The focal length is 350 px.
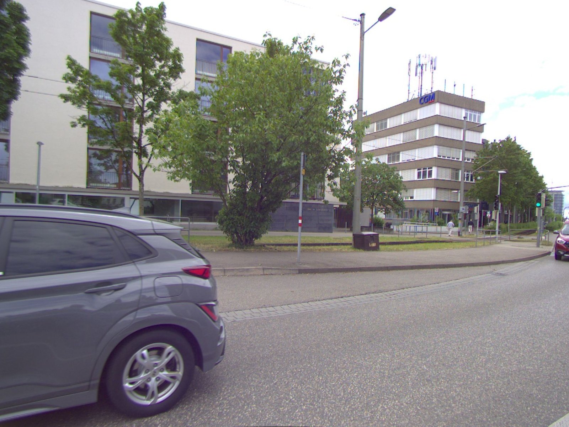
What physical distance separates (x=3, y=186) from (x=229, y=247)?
21779mm

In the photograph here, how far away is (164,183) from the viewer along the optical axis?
938 inches

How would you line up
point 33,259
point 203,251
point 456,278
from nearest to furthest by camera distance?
point 203,251 < point 33,259 < point 456,278

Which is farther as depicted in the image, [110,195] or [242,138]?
[110,195]

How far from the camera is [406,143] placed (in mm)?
62326

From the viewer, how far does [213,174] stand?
11.9 meters

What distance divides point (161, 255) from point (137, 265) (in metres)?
0.79

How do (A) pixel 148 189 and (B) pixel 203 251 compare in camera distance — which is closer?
(B) pixel 203 251

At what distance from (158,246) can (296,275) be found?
210 inches

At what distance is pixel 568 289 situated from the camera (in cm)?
814

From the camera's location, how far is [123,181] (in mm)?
25330

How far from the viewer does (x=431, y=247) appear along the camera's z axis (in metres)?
15.5

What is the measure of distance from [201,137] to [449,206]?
57.9m

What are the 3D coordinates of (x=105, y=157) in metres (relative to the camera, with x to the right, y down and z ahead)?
(-12.62, -3.78, 24.63)

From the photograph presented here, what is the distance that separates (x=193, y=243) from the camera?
10.5ft

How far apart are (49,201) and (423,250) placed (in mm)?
51926

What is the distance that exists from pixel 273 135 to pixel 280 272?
12.0 ft

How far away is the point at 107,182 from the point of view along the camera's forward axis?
73.7 ft

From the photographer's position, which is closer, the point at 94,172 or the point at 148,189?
the point at 148,189

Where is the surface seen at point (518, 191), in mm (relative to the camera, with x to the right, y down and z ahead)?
(47677, -4286, 71769)

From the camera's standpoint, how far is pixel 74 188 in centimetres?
2027

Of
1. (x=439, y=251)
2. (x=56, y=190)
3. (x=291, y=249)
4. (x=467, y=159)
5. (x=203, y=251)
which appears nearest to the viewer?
(x=203, y=251)

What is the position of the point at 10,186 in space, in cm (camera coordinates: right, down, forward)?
(-1509, -141, 1911)
